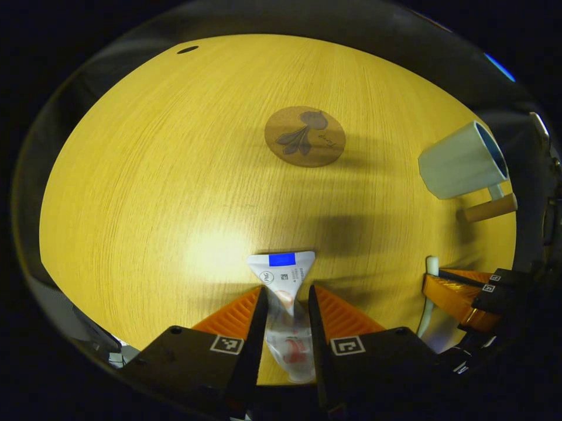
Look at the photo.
Question: I want to know how far the spot at pixel column 307, row 337 is from the camera. (Unit: cm) No need to be exact.
Answer: approximately 11cm

Question: If I'm looking through this camera, how far away is the spot at pixel column 165, row 303? (Unit: cm) No need to be exact.
Answer: approximately 13cm

Question: camera to the spot at pixel column 312, row 196 distance pls
(Unit: cm) No need to be exact.
Answer: approximately 16cm

